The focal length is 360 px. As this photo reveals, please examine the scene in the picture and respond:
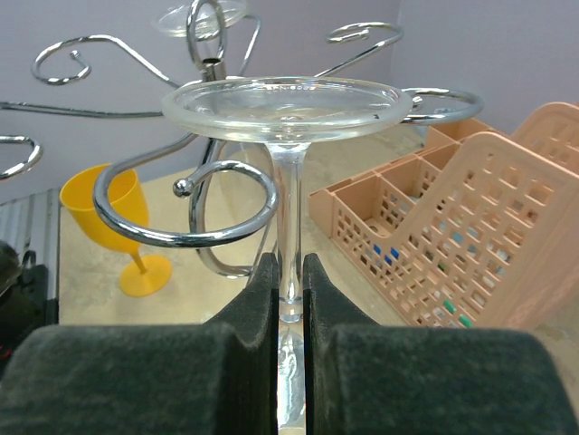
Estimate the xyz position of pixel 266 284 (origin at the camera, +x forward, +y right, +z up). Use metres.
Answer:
(0.106, -0.009, -0.018)

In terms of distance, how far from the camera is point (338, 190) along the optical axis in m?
0.50

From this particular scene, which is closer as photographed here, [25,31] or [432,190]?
[432,190]

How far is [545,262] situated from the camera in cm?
24.2

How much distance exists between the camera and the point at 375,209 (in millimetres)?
547

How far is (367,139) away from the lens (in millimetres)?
745

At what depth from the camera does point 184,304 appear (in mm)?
474

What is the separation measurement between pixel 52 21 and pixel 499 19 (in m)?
0.67

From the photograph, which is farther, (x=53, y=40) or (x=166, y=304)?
(x=53, y=40)

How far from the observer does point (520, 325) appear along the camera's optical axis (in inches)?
14.33

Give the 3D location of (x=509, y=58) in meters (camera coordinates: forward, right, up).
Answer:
(0.550, 0.336, 0.257)

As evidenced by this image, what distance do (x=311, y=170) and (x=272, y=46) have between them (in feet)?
0.80

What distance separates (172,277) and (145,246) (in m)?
0.09

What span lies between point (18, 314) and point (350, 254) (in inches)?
16.76

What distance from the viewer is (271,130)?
7.7cm

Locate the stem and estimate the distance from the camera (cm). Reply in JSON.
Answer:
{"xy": [289, 227], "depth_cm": 11.1}

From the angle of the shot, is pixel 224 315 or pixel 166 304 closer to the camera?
pixel 224 315

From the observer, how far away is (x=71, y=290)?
0.50 m
